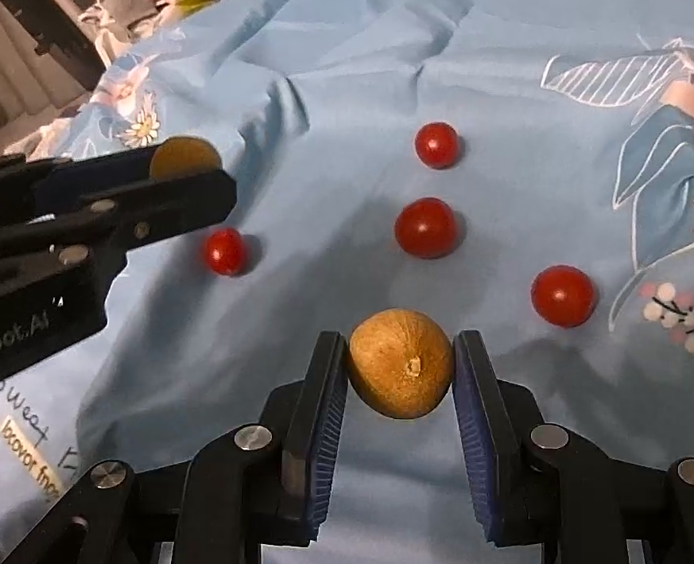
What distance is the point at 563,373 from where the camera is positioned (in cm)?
19.3

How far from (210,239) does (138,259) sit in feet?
0.25

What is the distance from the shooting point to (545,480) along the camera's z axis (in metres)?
0.07

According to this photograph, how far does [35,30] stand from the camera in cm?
104.1

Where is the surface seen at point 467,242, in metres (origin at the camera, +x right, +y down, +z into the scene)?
(0.063, -0.020, 0.252)

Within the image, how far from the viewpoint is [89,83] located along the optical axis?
1.28m

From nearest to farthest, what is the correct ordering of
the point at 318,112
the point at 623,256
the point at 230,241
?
the point at 623,256 < the point at 230,241 < the point at 318,112

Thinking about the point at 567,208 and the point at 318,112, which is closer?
the point at 567,208

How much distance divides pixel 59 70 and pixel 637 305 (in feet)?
6.44

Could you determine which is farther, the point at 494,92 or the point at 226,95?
the point at 226,95

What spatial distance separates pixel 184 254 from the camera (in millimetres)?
284

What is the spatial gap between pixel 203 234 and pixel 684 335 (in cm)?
26.3

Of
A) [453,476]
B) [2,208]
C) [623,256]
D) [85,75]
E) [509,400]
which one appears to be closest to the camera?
[509,400]

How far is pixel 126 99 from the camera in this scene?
19.12 inches

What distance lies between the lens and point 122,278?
322 millimetres

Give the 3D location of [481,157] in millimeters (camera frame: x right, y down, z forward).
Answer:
(81, -75, 282)

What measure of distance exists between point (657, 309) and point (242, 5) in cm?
54.2

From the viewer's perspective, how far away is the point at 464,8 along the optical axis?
1.239ft

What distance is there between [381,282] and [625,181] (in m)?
0.14

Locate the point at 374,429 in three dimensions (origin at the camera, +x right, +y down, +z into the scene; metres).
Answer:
(0.011, 0.066, 0.211)

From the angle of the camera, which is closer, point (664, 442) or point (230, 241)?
point (664, 442)

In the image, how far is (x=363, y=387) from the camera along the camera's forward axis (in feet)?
0.37

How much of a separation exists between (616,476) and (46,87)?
7.093 feet
